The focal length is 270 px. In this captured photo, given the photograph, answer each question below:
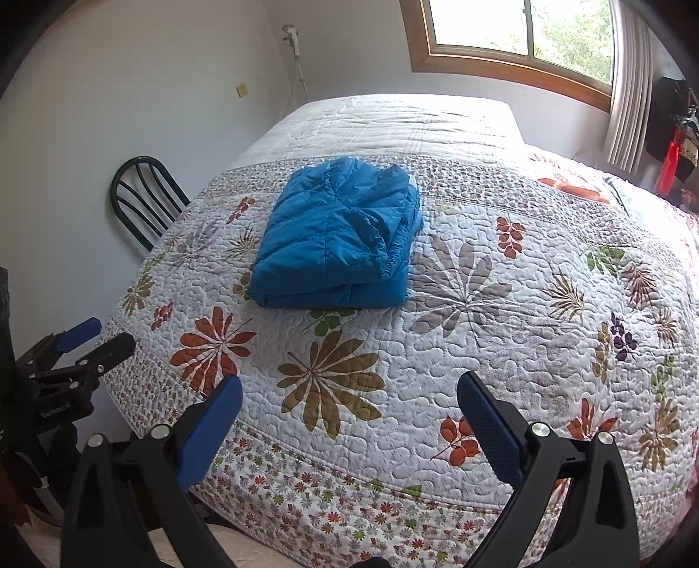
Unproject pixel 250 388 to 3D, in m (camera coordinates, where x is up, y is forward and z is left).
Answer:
(-0.126, 0.338, 0.137)

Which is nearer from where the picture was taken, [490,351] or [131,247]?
[490,351]

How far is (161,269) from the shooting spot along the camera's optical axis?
568 mm

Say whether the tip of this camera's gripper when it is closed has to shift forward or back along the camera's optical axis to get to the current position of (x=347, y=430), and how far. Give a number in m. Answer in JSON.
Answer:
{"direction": "forward", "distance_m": 0.155}

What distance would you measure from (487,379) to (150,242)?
4.675ft

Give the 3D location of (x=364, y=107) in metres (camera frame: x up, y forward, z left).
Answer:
(0.789, 0.917, -0.063)

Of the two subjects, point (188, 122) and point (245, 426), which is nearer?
point (245, 426)

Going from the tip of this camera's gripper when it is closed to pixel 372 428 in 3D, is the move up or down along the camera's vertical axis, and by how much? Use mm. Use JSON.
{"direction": "down", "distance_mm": 113}

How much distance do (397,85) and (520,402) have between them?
1.773m

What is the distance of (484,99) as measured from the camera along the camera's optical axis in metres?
0.791

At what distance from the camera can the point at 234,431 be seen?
0.306 m

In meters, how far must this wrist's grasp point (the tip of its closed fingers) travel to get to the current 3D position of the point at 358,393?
0.197

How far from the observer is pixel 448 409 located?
274 millimetres

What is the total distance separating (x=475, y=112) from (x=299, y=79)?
134.0 cm

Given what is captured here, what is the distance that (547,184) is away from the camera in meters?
0.458

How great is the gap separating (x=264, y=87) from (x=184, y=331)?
1.860m

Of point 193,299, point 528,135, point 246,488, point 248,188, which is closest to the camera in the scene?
point 246,488

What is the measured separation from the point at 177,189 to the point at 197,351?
45.70 inches

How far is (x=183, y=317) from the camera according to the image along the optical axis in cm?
44.5

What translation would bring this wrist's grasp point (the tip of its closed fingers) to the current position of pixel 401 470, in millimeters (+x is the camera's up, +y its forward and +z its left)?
(-152, 116, -56)

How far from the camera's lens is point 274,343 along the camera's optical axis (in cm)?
37.2

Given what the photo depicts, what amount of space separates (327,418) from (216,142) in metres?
1.631

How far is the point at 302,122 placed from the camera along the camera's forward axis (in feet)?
3.159

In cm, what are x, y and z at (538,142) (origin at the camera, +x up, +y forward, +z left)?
(98.7, 118.2, -120.8)

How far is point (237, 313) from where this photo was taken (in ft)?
1.374

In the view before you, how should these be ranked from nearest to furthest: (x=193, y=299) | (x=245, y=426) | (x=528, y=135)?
(x=245, y=426)
(x=193, y=299)
(x=528, y=135)

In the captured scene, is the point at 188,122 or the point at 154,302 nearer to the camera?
the point at 154,302
